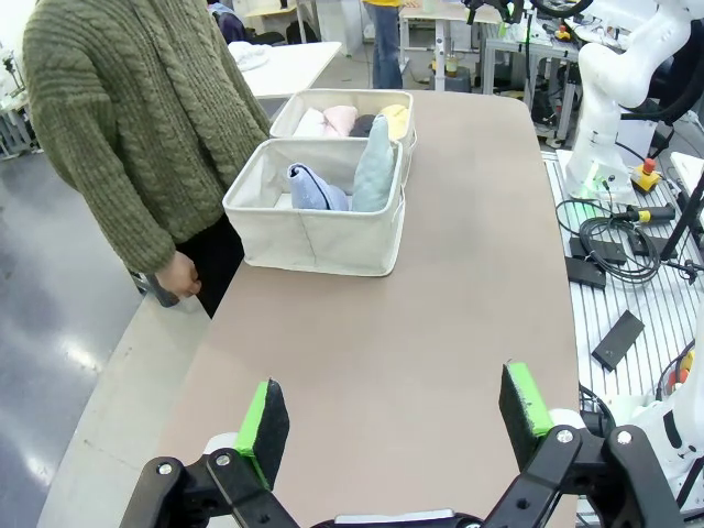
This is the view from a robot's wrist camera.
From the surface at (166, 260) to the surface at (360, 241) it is thirty-three centimetres.
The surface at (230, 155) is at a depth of seventy-three centimetres.
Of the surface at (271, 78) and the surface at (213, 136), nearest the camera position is the surface at (213, 136).
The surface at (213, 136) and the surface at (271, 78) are eighty-four centimetres apart.
